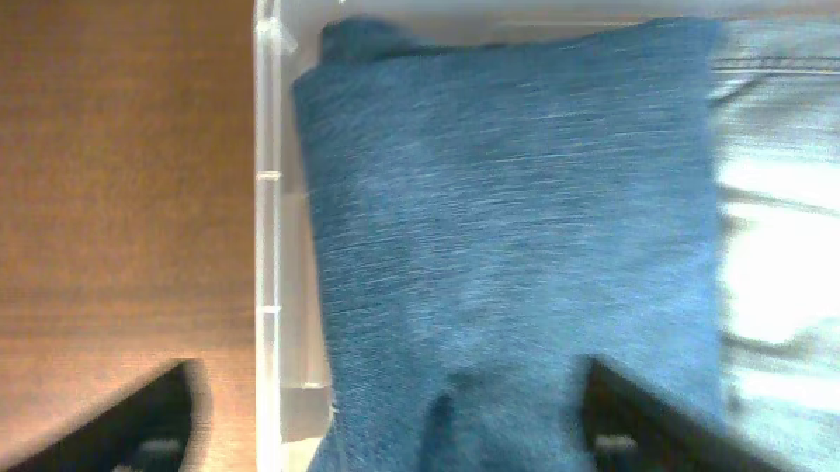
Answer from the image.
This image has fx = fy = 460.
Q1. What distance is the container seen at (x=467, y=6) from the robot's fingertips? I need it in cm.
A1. 17.6cm.

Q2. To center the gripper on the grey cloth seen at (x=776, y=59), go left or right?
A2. Right.

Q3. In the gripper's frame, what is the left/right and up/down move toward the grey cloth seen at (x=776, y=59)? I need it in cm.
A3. Right by 17.1cm; up by 4.8cm.

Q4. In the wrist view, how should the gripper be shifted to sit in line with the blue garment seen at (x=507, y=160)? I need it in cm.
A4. Right by 4.8cm; up by 1.2cm.

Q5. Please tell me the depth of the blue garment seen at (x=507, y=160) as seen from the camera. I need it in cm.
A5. 18.6cm.

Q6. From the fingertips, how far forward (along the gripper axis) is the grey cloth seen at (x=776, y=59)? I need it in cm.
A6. 14.1cm.

